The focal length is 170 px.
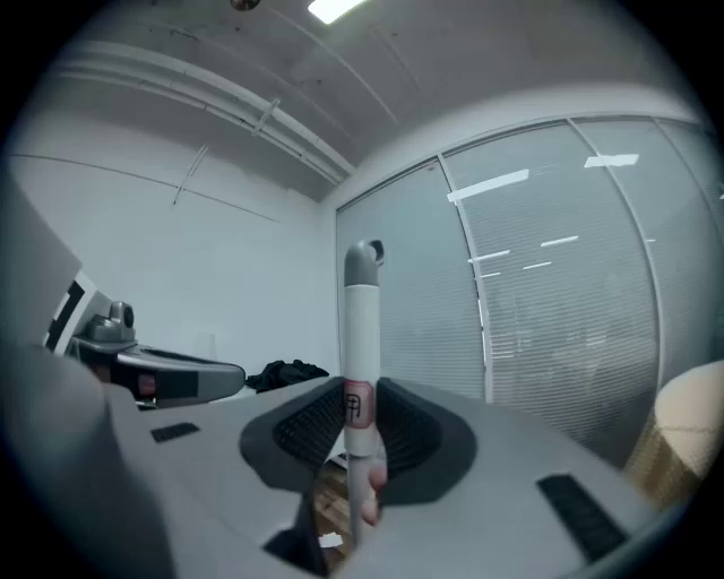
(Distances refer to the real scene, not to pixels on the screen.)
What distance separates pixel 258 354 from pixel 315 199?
69.11 inches

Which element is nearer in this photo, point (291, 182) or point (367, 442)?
point (367, 442)

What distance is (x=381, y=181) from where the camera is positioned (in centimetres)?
133.9

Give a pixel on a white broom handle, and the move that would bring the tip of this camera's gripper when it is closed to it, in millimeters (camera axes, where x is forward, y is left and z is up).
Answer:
[362,338], offset (-7, -6, 25)

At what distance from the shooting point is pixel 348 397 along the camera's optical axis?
0.097m

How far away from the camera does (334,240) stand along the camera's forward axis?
1.619m

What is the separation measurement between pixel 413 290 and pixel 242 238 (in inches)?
52.99

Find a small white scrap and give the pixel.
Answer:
[330, 542]

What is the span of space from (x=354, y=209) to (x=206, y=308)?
1449mm

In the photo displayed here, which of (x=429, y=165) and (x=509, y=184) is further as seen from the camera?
(x=429, y=165)

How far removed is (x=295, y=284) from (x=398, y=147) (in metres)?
1.609

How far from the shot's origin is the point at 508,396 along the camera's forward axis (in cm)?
64.9

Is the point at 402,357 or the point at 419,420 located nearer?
the point at 419,420

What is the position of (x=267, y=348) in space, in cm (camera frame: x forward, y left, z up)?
(116.8, 73.1, -43.6)

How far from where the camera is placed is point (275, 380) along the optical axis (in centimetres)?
92.9

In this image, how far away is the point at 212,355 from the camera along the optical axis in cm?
78.1

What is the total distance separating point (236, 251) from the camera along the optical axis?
43.63 inches

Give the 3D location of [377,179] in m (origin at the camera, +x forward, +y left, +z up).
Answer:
(1.407, -0.127, 1.039)

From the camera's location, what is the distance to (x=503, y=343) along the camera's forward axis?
722 millimetres
